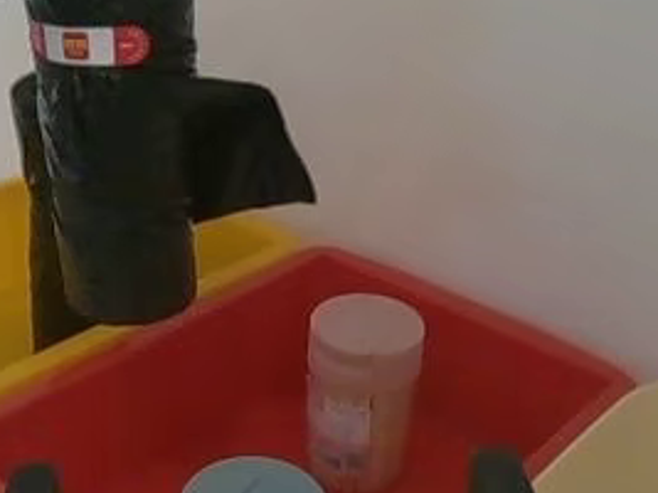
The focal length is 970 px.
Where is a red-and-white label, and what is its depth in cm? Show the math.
Location: (60, 43)
Edges: (32, 43), (148, 46)
Size in pixels = sqrt((148 - 32)^2 + (46 - 43)^2) = 116 px
True size ≈ 3.3 cm
Distance from the camera = focal length * true size / size in pixels = 970 * 3.3 / 116 = 27.6 cm
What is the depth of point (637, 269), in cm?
42.5
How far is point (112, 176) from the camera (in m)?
0.287
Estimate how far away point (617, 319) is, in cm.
44.0
